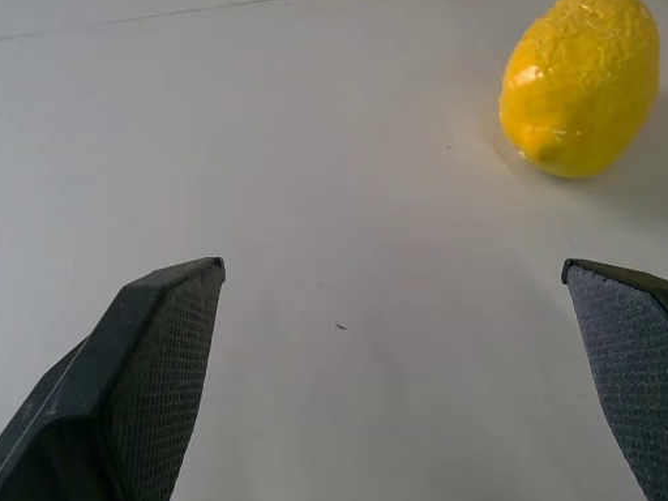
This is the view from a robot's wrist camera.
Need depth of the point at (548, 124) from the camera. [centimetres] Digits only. 15.7
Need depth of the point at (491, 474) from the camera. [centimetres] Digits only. 10.7
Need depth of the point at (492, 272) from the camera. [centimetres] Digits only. 14.6
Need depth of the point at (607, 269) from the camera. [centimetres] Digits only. 9.1
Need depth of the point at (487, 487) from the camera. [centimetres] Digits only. 10.5
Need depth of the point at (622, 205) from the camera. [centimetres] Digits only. 16.0
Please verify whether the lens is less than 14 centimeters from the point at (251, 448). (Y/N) Y
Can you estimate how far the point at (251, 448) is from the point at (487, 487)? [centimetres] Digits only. 5.0
